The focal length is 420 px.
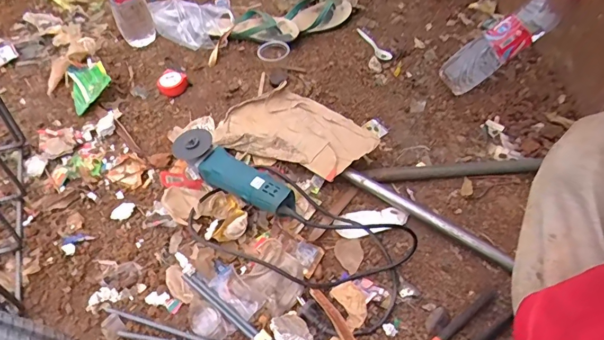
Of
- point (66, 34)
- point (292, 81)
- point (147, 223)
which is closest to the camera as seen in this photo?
point (147, 223)

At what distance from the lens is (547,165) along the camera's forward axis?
1.182 feet

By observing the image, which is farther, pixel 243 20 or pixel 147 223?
pixel 243 20

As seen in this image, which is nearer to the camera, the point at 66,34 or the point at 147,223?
the point at 147,223

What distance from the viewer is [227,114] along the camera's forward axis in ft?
3.08

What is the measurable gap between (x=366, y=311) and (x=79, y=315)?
1.453 ft

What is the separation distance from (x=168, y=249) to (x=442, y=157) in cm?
55.4

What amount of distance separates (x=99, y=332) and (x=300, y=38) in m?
0.82

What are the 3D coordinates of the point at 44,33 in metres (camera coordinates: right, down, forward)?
(-0.679, -0.359, 1.113)

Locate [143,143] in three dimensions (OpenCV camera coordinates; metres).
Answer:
(-0.335, -0.056, 0.896)

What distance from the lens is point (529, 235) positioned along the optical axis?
37.7 cm

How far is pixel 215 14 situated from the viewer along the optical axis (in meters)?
1.15

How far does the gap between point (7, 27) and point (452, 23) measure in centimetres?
119.6

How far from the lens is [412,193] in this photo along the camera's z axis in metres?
0.80

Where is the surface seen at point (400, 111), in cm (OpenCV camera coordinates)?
(22.3, -13.3, 96.0)

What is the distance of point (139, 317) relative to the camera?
650 mm

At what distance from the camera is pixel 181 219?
2.419 ft

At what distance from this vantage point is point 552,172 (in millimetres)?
348

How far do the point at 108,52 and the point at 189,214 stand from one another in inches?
23.23

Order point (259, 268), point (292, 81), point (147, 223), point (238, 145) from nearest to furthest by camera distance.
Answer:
point (259, 268) < point (147, 223) < point (238, 145) < point (292, 81)

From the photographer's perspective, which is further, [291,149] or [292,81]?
[292,81]

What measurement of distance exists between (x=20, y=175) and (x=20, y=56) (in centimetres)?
40.9

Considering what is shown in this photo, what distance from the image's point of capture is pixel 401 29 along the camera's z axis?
1.13 metres
